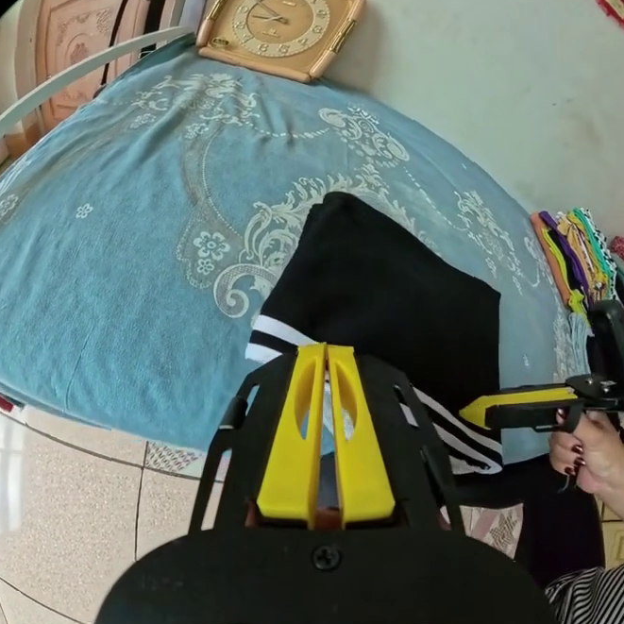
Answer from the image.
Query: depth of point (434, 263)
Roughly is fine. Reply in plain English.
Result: Its depth is about 17 in.
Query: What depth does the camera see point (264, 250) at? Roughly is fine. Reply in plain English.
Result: The camera is 15 in from point (264, 250).
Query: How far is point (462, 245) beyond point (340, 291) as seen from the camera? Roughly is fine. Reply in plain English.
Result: Approximately 12 in.
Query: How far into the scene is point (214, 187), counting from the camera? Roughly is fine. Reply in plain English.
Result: About 16 in.
